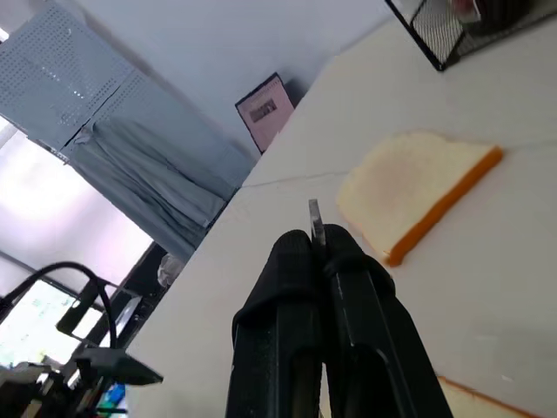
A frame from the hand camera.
Checking: how far is the point at <551, 316> from my camera right now? Round it. Spell it out. -> sixteen centimetres
Checking: how far is the point at <485, 150> from my camera right now? Round it. Spell it out. -> twenty-four centimetres
Checking: how far is the point at <305, 178> from my camera right now? Round it. Spell it out. -> fifty centimetres
Checking: how far is the point at <436, 77> from my camera right now? Round it. Spell it out. -> thirty-eight centimetres
Checking: how far is the point at <125, 353> from my camera right now? Round it. Spell it out. -> twenty-three centimetres
